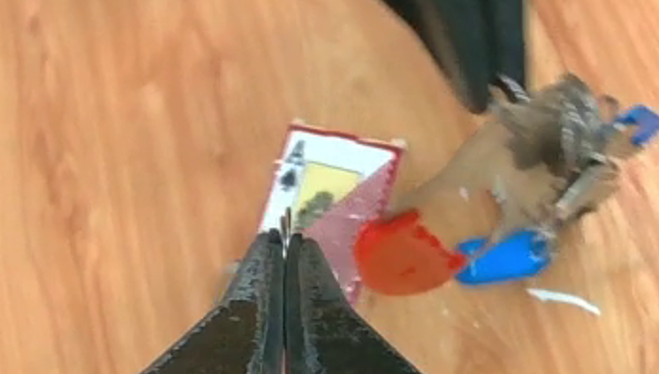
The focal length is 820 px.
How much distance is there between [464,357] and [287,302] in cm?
30.7

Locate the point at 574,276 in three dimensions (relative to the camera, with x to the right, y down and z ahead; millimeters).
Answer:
(116, 42, 398)

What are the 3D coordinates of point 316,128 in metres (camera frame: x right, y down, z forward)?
(-0.008, -0.032, 0.441)

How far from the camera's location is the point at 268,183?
461 mm

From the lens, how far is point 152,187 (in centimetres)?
48.4

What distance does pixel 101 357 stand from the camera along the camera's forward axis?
466 millimetres

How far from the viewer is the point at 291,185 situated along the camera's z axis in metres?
0.432

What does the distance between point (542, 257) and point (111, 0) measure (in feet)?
1.051

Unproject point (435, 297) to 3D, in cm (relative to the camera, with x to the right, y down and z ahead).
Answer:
(5.3, 5.5, 41.6)

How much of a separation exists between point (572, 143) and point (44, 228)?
0.350m

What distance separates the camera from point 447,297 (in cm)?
41.4

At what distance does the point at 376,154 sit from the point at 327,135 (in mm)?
32

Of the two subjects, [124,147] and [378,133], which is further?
[124,147]

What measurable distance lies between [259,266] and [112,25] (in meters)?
0.435

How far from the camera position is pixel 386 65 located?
456 mm

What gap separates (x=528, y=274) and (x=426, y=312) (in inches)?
2.22

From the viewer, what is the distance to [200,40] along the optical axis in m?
0.500

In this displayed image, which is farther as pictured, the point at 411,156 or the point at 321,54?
the point at 321,54

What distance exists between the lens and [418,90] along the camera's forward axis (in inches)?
17.56

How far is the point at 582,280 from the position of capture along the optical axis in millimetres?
396
